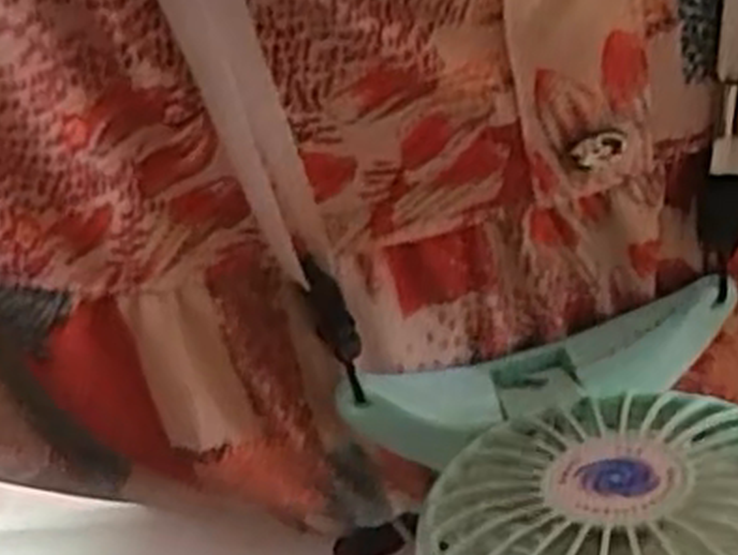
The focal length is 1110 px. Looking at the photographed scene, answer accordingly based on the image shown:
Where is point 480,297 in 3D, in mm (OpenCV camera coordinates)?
(25, 4, 251)

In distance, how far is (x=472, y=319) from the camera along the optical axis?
256 mm

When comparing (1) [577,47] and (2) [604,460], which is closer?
(1) [577,47]

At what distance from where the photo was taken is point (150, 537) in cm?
47.4

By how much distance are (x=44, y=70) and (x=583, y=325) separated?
0.146m

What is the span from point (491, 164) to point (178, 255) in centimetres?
6.4

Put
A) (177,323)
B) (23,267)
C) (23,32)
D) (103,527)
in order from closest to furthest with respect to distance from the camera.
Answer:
(23,32) → (23,267) → (177,323) → (103,527)

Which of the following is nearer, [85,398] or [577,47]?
[577,47]

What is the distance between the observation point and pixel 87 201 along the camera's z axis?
196 mm

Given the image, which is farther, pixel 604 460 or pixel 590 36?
pixel 604 460

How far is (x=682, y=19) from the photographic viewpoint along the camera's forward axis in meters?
0.207

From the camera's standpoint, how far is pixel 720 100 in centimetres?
22.0

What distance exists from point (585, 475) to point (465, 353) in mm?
53

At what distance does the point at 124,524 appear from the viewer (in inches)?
19.00

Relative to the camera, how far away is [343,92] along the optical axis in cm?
20.3

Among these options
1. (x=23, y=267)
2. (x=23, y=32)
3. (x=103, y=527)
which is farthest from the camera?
(x=103, y=527)

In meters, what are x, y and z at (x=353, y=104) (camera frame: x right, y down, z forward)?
(-0.003, -0.032, 0.205)

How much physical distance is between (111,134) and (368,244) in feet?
0.191

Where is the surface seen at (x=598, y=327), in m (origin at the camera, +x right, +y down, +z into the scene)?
(0.056, 0.012, 0.269)

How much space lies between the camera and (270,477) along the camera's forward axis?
0.866ft

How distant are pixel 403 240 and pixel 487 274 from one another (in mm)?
25

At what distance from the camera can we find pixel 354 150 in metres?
0.213
